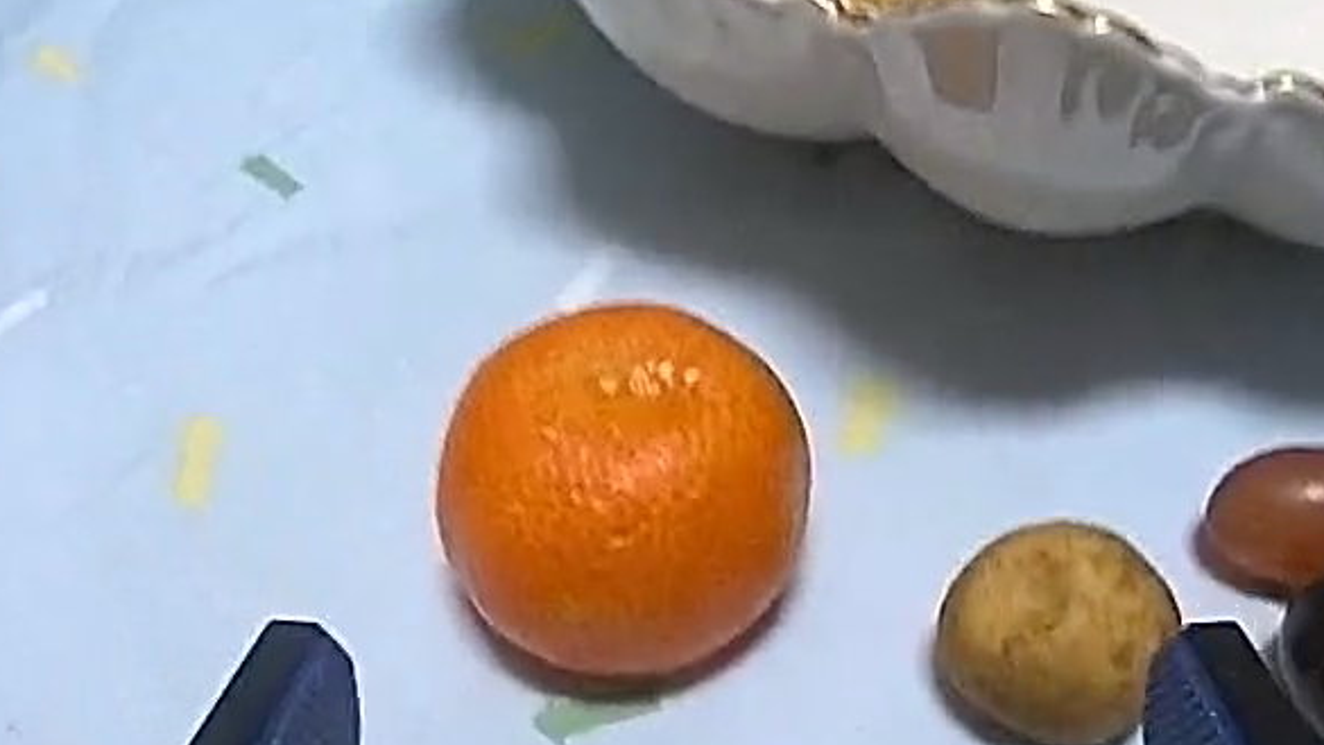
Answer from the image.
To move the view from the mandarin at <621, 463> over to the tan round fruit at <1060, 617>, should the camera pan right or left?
Right
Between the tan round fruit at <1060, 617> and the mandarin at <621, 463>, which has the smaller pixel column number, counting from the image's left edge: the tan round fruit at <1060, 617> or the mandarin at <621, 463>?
The mandarin
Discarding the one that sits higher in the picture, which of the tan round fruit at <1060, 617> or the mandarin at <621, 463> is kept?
The tan round fruit
